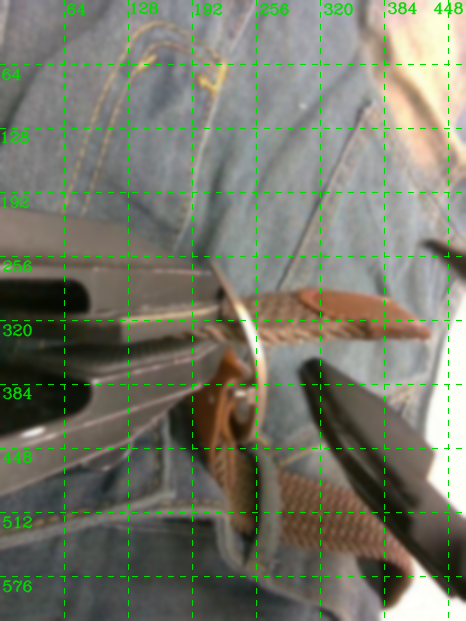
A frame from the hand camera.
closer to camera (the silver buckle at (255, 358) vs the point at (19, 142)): silver buckle at (255, 358)
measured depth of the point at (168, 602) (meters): 0.140
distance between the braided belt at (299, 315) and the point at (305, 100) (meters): 0.148
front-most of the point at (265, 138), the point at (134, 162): point at (134, 162)
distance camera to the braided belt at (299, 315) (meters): 0.103
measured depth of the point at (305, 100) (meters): 0.200
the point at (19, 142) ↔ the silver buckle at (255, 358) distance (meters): 0.098
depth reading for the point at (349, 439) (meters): 0.117
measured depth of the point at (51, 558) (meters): 0.116
